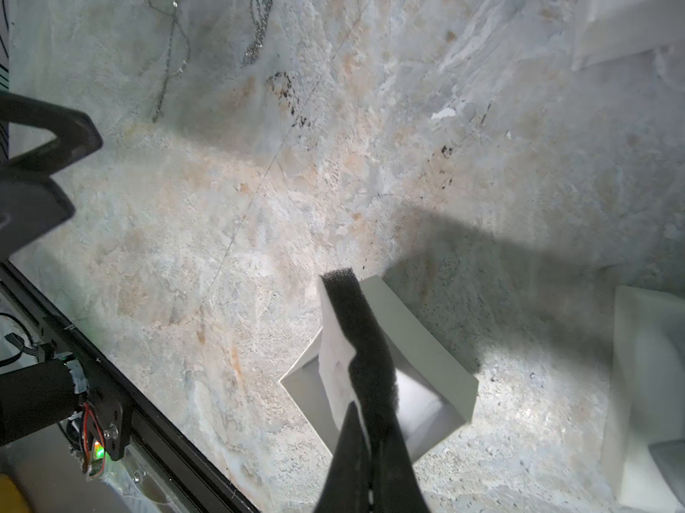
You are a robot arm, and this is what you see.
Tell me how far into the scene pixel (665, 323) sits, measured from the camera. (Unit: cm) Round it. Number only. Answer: 9
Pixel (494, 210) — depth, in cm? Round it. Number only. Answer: 13
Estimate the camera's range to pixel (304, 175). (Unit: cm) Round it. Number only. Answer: 18
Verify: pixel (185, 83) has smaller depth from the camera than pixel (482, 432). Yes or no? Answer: no
